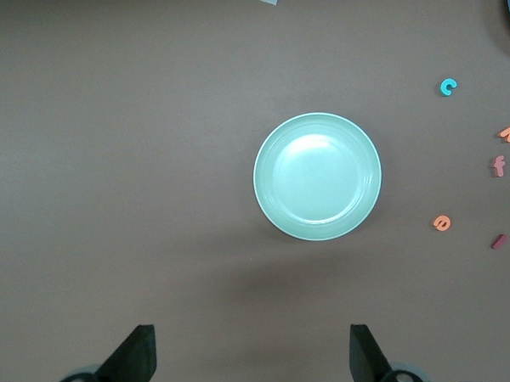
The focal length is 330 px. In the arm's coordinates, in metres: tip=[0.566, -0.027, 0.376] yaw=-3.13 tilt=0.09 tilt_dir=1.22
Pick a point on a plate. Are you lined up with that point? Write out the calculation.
Plate: pixel (318, 170)
Spot straight below the gripper: (275, 208)
Gap right in the image ≈ 0.070 m
Gap up in the image ≈ 0.058 m
Image right, in the arm's axes = (cos(yaw), sin(yaw)) = (cos(-3.13), sin(-3.13)) = (-1.000, -0.012)
Image up, in the arm's axes = (-sin(yaw), cos(yaw)) = (0.012, -1.000)
Move = gap right × image right + gap up × image up = 0.070 × (-1.000, -0.012) + 0.058 × (0.012, -1.000) = (-0.069, -0.059) m
Target = tip + move = (0.566, -0.027) + (-0.069, -0.059) = (0.497, -0.086) m
Length of the move = √((-0.069)² + (-0.059)²) = 0.091 m
Lined up (within 0.02 m)? 0.091 ≥ 0.02, so no
